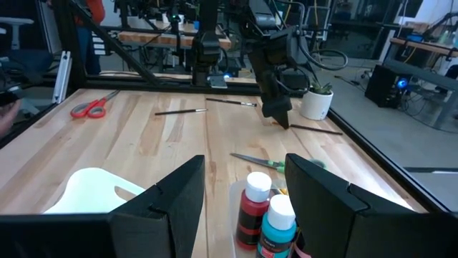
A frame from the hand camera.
Operator: Euclidean distance, fingertips → the teal paint bottle @ [279, 226]?
Robot: ~147 mm
Operator: am i left of the red paint bottle @ [255, 193]
Robot: Yes
Operator: How much do I need to move up or down, in my own frame, to center the gripper on the red paint bottle @ [255, 193]?
Robot: 94 mm down
